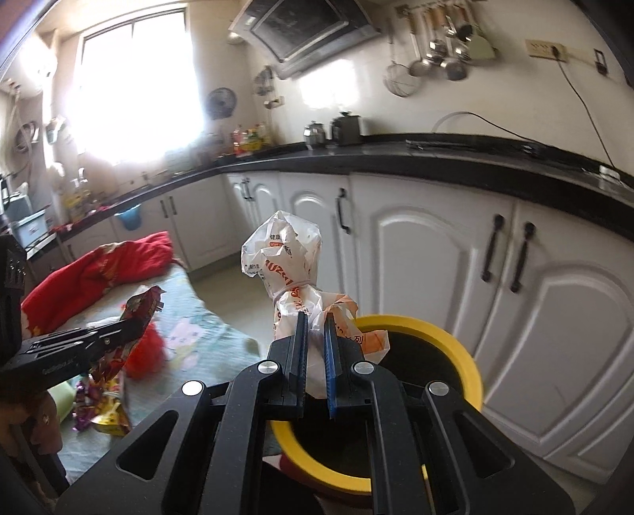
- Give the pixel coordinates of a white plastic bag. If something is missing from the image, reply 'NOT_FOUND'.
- (285, 262)
